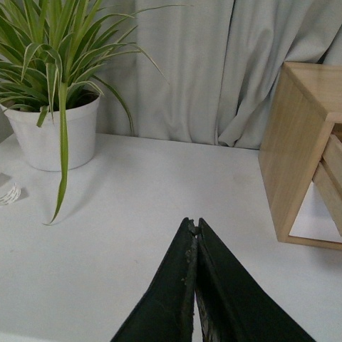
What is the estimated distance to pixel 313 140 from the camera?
13.47 inches

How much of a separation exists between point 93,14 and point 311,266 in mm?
492

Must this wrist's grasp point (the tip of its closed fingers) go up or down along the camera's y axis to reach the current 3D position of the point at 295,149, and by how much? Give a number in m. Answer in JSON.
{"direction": "up", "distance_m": 0.050}

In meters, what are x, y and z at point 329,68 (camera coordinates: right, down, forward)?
(0.277, -0.180, 0.504)

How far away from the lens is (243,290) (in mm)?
66

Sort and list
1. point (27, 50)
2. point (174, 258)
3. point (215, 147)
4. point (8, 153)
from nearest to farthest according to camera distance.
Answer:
point (174, 258), point (27, 50), point (8, 153), point (215, 147)

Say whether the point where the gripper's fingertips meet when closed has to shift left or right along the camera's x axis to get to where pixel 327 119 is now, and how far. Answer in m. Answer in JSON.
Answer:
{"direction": "right", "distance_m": 0.166}

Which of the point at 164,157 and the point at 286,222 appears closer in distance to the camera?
the point at 286,222

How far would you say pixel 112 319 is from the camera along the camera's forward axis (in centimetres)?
31.4

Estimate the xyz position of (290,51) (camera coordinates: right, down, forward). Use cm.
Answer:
(21.5, -21.5, 51.8)

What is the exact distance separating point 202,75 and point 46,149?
332 mm

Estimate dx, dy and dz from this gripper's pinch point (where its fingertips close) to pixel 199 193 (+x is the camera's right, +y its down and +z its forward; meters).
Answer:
(0.043, 0.021, 0.418)

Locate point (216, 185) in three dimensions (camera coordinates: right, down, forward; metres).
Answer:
(0.086, 0.028, 0.545)

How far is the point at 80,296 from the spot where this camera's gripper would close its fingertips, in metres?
0.291

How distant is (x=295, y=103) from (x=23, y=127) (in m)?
0.436

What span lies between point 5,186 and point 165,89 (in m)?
0.362

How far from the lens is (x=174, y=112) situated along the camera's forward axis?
63.6 centimetres

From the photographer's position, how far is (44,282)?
0.346 m

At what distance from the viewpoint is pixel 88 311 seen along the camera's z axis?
1.046 feet

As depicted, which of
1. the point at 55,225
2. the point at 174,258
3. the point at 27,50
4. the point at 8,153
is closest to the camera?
the point at 174,258

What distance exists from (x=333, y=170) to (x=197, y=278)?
0.943ft

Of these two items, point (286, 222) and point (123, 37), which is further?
point (123, 37)

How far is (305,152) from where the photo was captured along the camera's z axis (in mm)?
362

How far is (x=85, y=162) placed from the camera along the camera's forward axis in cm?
56.5

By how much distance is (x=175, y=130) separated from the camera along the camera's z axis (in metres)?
0.667

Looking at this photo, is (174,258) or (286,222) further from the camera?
(286,222)

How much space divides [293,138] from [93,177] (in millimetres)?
346
